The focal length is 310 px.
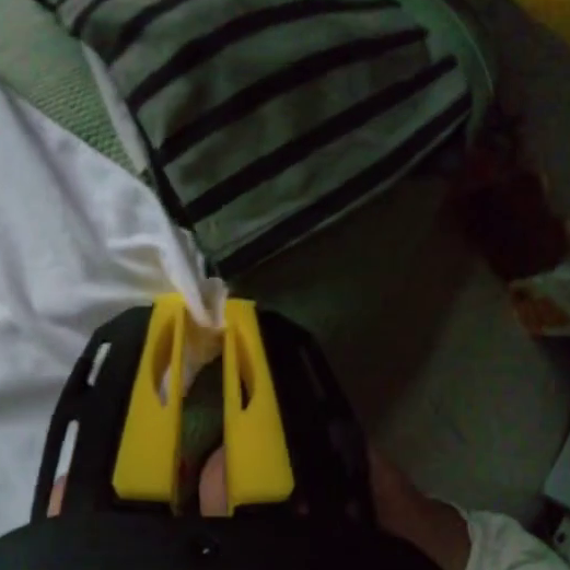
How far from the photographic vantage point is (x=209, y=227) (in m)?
0.189

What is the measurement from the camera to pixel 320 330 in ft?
0.851

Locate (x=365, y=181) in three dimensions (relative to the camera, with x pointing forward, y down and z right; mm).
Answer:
(208, -71, 58)

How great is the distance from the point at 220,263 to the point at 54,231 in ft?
0.394

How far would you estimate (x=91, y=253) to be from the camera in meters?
0.176

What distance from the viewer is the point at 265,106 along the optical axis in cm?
17.2

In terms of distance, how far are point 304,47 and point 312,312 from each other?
0.192 metres

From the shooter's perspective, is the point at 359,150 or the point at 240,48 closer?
the point at 240,48

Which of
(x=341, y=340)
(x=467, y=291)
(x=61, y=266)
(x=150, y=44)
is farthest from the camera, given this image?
(x=467, y=291)

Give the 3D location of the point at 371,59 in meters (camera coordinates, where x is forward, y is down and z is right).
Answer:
(0.198, -0.167, 0.073)

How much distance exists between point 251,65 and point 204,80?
0.030m

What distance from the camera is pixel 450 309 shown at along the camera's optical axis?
1.083 meters

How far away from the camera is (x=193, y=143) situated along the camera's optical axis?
17.1 cm

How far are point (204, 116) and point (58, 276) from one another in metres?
0.140

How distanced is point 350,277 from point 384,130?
0.404 ft

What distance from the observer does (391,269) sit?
32.0 cm

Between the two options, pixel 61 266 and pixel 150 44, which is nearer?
pixel 150 44

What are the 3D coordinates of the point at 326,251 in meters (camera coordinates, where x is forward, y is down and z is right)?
(0.254, -0.028, 0.034)

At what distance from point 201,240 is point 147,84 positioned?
0.346 feet

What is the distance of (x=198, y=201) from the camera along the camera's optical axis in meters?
0.184

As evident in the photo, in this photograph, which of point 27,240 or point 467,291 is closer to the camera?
point 27,240

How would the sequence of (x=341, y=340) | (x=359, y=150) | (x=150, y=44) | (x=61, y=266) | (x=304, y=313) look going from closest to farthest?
(x=150, y=44)
(x=61, y=266)
(x=359, y=150)
(x=304, y=313)
(x=341, y=340)

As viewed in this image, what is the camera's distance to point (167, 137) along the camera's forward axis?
16.7 centimetres
